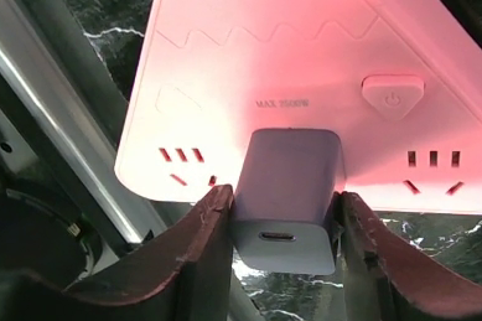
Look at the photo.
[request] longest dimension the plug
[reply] Judging from the image, the plug is about 1.7 in long.
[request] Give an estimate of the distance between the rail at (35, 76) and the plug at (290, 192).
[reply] The straight-line distance between the rail and the plug is 5.8 in.
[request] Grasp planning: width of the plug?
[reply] The width across the plug works out to 1.1 in.
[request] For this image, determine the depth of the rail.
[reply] The rail has a depth from the camera of 8.5 in.
